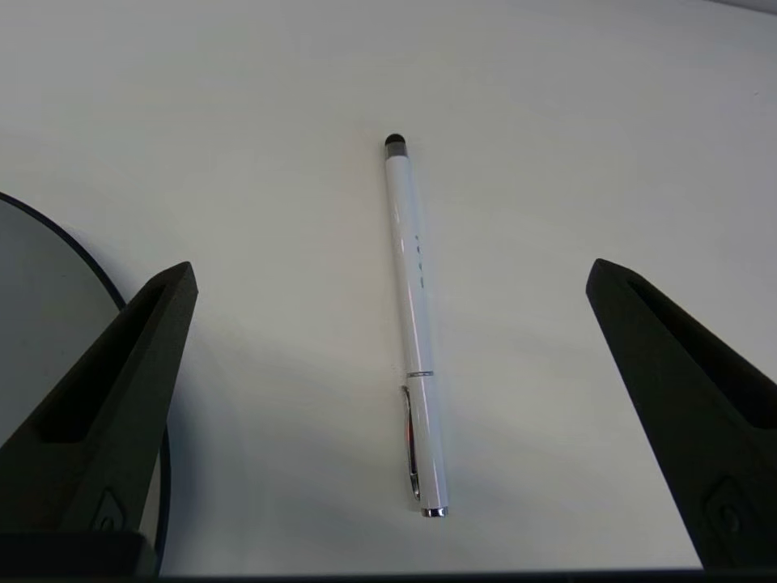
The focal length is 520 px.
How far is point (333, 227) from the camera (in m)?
0.211
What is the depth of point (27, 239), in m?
0.188
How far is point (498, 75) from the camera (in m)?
0.225
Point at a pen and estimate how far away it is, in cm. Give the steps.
Position in the image: (418, 389)
Edge pixels: (392, 134), (431, 515)
Size in the image = √((431 − 392)² + (515 − 134)²) = 383 px
True size ≈ 14.7 cm
Depth = focal length × true size ÷ size in the image = 520 × 14.7 ÷ 383 = 20.0 cm
